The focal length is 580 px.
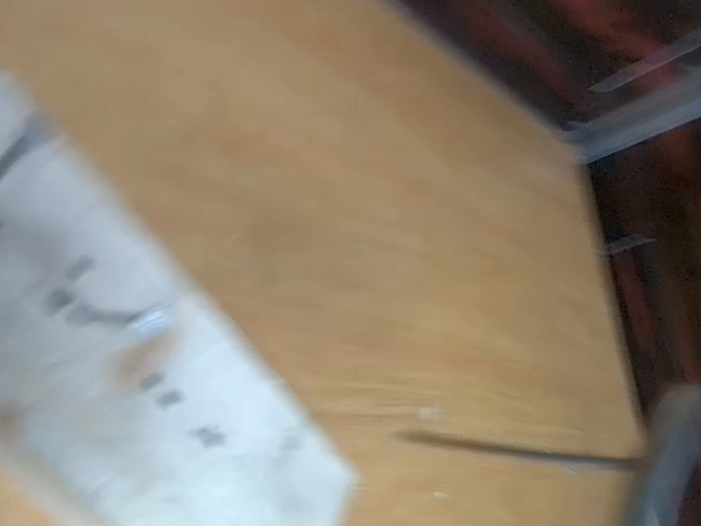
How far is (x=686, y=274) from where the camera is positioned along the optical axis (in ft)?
2.213

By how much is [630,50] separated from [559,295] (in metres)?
0.260

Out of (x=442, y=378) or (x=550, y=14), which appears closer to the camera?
(x=442, y=378)

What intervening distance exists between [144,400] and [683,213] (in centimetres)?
65.7

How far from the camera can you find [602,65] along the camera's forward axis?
2.244 ft

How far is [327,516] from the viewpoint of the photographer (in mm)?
234

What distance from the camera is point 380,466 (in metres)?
0.327

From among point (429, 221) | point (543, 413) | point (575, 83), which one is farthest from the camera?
point (575, 83)

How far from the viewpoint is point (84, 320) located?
0.589ft

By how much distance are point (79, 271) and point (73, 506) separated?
0.234ft

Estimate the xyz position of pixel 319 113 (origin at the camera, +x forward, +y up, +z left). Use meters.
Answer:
(0.383, 0.090, 0.023)

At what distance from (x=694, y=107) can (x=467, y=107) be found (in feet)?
0.946

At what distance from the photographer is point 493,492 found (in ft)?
1.327

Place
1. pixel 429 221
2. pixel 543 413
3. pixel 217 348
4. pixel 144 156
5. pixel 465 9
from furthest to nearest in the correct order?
pixel 465 9, pixel 543 413, pixel 429 221, pixel 144 156, pixel 217 348

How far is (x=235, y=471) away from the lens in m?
0.207

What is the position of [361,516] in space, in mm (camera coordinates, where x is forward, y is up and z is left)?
(304, -125, -4)

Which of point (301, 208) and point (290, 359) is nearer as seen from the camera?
point (290, 359)

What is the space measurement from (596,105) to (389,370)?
0.503 m

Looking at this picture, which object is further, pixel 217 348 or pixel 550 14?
pixel 550 14

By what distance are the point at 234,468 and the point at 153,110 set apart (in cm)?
16.8

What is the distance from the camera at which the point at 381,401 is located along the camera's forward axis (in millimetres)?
344

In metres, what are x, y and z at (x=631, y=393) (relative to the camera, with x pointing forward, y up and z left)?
(0.657, -0.128, -0.282)

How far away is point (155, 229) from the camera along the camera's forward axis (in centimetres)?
25.6
